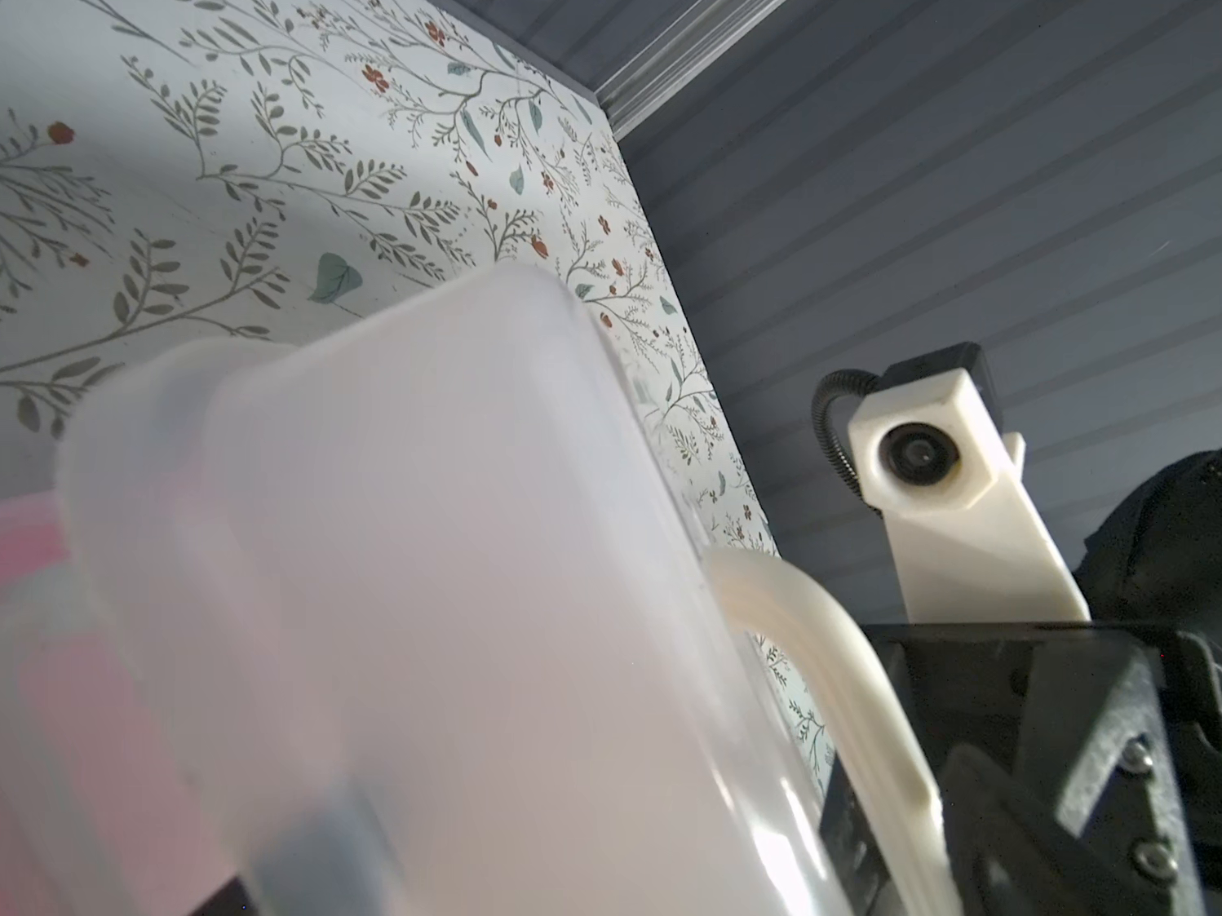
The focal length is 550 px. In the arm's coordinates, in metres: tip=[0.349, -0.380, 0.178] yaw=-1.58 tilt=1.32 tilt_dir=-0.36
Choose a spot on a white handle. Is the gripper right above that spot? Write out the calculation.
White handle: pixel (777, 603)
Going straight down, the gripper lands at: (246, 857)
Error right in the picture ≈ 0.002 m
Error up in the picture ≈ 0.025 m
Picture right, in the arm's axes = (cos(yaw), sin(yaw)) = (cos(-1.58), sin(-1.58)) = (-0.009, -1.000)
Picture up, in the arm's axes = (-sin(yaw), cos(yaw)) = (1.000, -0.009)
Move = error right × picture right + error up × picture up = 0.002 × (-0.009, -1.000) + 0.025 × (1.000, -0.009) = (0.025, -0.002) m
New position = tip + move = (0.349, -0.380) + (0.025, -0.002) = (0.374, -0.382) m
Length of the move = √(0.025² + (-0.002)²) = 0.025 m
Lined up (within 0.02 m)? 0.025 ≥ 0.02, so no
